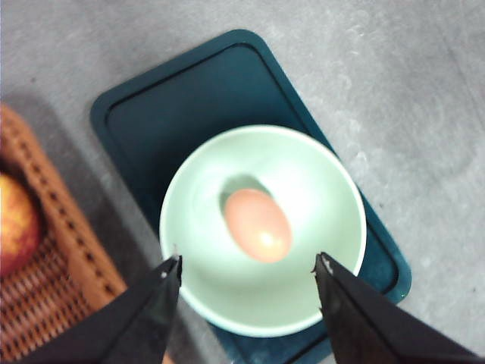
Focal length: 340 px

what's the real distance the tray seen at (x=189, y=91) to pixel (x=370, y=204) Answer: About 0.185 meters.
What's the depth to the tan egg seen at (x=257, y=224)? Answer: About 0.266 meters.
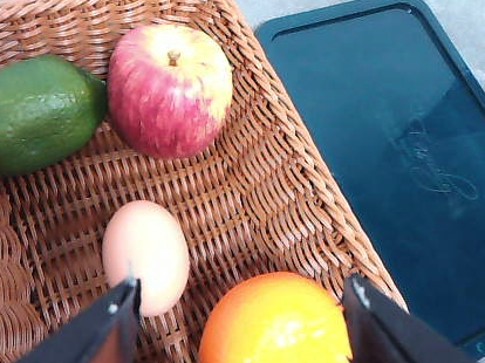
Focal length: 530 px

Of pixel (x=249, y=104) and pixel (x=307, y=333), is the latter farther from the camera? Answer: No.
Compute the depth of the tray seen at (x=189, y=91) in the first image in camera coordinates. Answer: About 0.296 meters.
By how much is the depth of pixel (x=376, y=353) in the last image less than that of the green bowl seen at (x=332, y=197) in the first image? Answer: 0.157 meters.
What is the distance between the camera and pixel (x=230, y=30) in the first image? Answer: About 0.306 meters.
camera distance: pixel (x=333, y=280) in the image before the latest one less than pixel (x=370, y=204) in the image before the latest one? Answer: Yes.
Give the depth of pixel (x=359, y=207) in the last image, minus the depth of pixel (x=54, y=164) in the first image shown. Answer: 0.086 meters.
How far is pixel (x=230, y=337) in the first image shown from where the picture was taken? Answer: About 0.266 meters.
